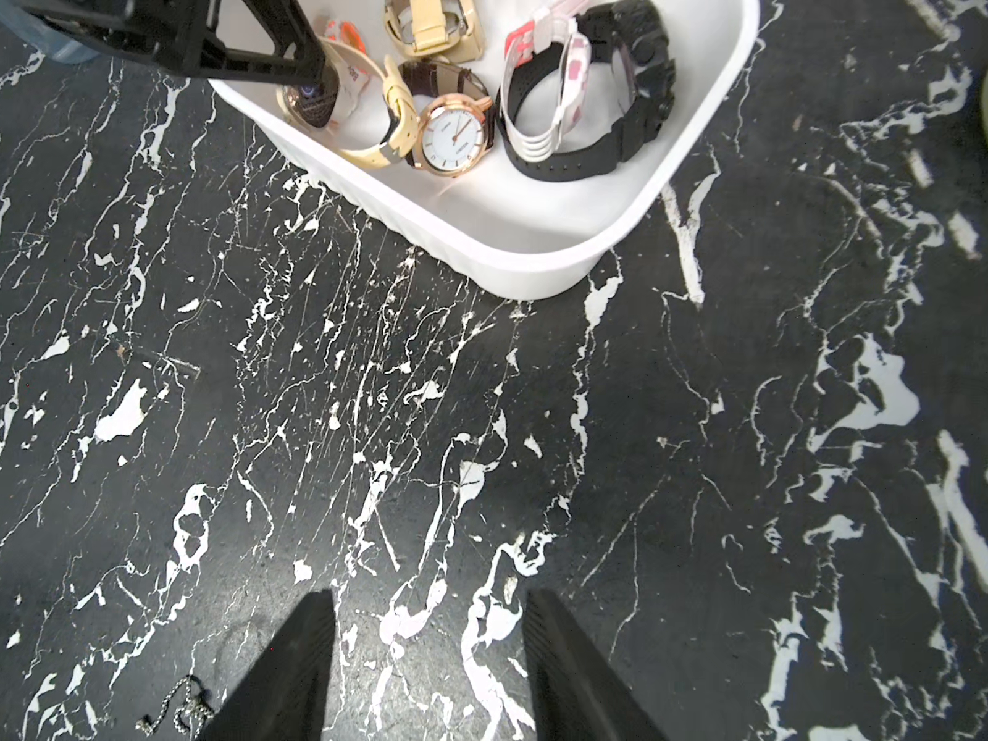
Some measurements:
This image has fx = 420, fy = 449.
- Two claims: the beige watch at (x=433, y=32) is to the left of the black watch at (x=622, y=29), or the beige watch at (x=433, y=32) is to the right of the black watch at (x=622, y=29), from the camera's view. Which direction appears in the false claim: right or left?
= right
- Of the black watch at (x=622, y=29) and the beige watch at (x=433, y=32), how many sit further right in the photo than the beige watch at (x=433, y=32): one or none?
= one
